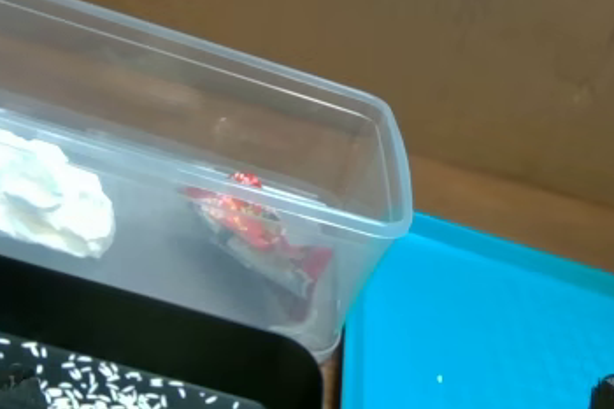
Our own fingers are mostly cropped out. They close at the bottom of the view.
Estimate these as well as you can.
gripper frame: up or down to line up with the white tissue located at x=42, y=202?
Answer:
down
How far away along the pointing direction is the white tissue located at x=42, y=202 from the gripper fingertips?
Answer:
17.5 cm
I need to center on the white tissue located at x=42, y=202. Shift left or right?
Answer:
left
